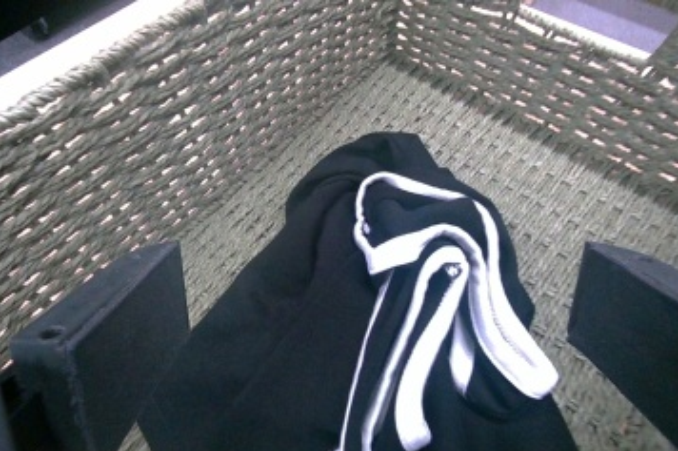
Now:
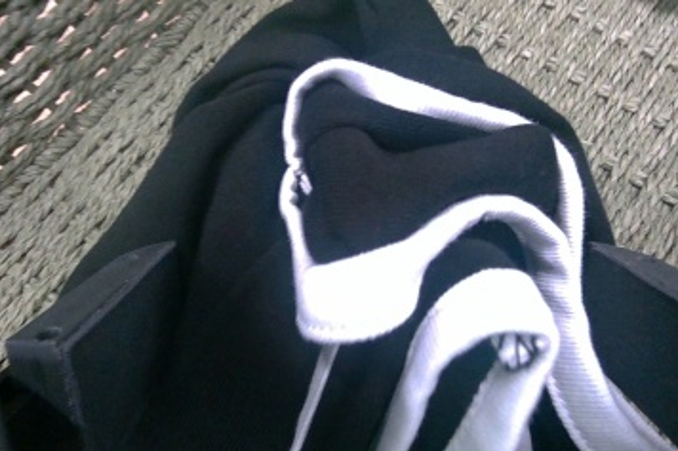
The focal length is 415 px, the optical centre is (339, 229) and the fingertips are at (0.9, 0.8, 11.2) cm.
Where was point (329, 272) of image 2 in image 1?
[380, 248]
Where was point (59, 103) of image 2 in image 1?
[218, 186]
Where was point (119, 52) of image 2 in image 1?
[249, 160]
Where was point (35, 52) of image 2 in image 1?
[219, 159]
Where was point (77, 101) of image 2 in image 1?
[226, 186]
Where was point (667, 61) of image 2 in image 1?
[561, 179]
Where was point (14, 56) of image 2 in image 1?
[209, 161]
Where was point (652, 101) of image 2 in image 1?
[552, 200]
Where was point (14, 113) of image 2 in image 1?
[199, 190]
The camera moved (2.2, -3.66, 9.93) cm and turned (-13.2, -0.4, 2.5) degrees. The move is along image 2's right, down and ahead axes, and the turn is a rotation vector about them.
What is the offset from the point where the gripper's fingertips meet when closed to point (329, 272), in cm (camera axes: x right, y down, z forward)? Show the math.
In image 1: (380, 248)
Lens distortion: small
Without the rotation = (380, 248) rotated by (13.2, 0.4, -2.5) degrees = (382, 150)
Shift in y = 150 − 272 = -122 px
Pixels from centre = 150 − 229 = -79 px
Depth = (focal length × move down − pixels from centre × move ahead) ÷ shift = (415 × (-3.66) − (-79) × 9.93) ÷ (-122) = (-1518.9 − (-784.47)) ÷ (-122) = -734.43 ÷ (-122) = 6.0 cm
Right of the camera = (x − centre x) × depth ÷ focal length = (329 − 339) × 6.0 ÷ 415 = -0.1 cm
Down from the camera = (y − centre y) × depth ÷ focal length = (272 − 229) × 6.0 ÷ 415 = 0.6 cm
From the fingertips = (right, down, depth) − fingertips = (-0.1, 0.6, 6.0) − (0.9, 0.8, 11.2) = (-1.0, -0.2, -5.2) cm
Between the fingers? maybe
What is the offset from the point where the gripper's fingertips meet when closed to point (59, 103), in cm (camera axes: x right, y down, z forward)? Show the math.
In image 1: (218, 186)
Lens distortion: small
Without the rotation = (218, 186) rotated by (13.2, 0.4, -2.5) degrees = (211, 91)
Shift in x = 211 − 59 = 152 px
Pixels from centre = 211 − 339 = -128 px
Depth = (focal length × move right − pixels from centre × move ahead) ÷ shift = (415 × 2.2 − (-128) × 9.93) ÷ 152 = (913 − (-1271.04)) ÷ 152 = 2184.04 ÷ 152 = 14.4 cm
Right of the camera = (x − centre x) × depth ÷ focal length = (59 − 339) × 14.4 ÷ 415 = -9.7 cm
Down from the camera = (y − centre y) × depth ÷ focal length = (103 − 229) × 14.4 ÷ 415 = -4.4 cm
From the fingertips = (right, down, depth) − fingertips = (-9.7, -4.4, 14.4) − (0.9, 0.8, 11.2) = (-10.6, -5.2, 3.2) cm
Between the fingers? no
